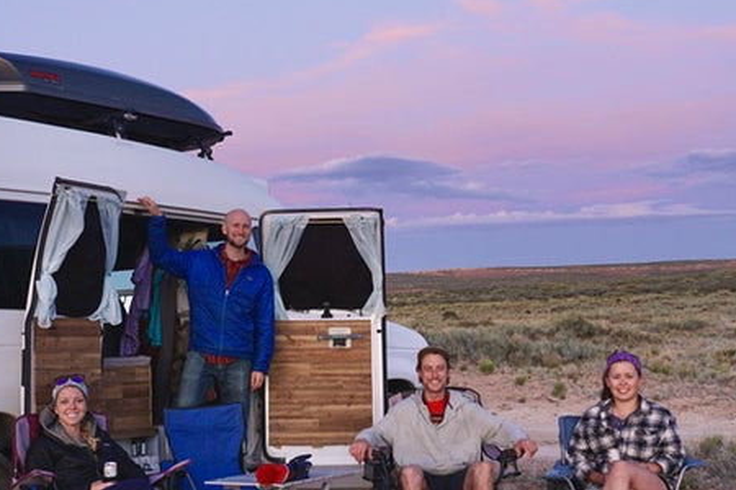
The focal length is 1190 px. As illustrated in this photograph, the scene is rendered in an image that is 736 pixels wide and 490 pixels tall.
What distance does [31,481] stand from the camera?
5635mm

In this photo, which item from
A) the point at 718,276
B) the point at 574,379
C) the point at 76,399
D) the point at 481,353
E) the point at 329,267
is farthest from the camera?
the point at 718,276

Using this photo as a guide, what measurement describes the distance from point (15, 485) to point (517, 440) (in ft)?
8.55

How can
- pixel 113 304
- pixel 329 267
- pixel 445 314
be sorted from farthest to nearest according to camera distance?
1. pixel 445 314
2. pixel 329 267
3. pixel 113 304

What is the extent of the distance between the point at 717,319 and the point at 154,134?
2317 cm

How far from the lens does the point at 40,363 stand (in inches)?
249

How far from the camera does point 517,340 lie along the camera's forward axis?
22.7 metres

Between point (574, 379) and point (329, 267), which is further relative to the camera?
point (574, 379)

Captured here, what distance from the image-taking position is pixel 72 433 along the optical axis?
19.6ft

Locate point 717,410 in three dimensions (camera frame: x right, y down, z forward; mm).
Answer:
(4015, 1899, 13896)

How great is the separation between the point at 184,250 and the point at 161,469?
1654mm

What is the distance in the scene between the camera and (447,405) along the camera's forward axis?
667cm

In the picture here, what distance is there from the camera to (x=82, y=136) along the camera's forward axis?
23.8 ft

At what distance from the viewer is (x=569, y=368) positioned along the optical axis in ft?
63.8

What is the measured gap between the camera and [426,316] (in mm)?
37688

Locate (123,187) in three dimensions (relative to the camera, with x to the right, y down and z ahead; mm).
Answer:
(-1551, -370, 7494)

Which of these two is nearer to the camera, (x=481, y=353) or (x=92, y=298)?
(x=92, y=298)

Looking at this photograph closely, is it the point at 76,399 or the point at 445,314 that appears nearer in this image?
the point at 76,399

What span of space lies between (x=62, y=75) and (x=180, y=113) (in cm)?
112

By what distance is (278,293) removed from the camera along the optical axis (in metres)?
8.17

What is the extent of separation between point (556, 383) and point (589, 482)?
11081 mm

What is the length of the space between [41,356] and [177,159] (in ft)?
7.38

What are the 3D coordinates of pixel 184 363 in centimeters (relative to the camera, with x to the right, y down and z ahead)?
(-120, 77, 778)
